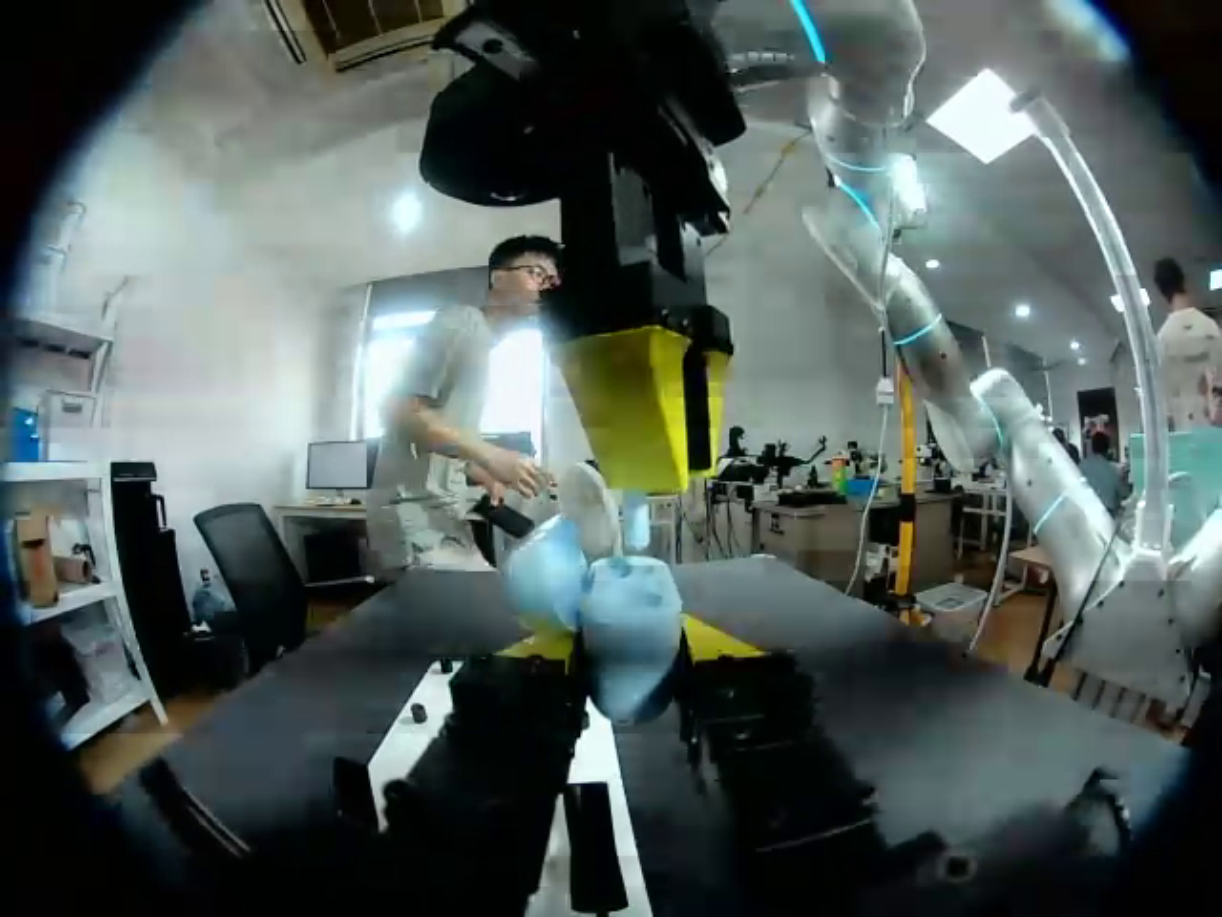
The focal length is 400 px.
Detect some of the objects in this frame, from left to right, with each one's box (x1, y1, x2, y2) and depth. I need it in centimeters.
computer monitor: [306, 441, 376, 491]; 215.8 cm
white board: [369, 663, 651, 917]; 18.7 cm
yellow black pole: [895, 361, 916, 609]; 84.0 cm
white plastic bin: [915, 583, 987, 644]; 113.8 cm

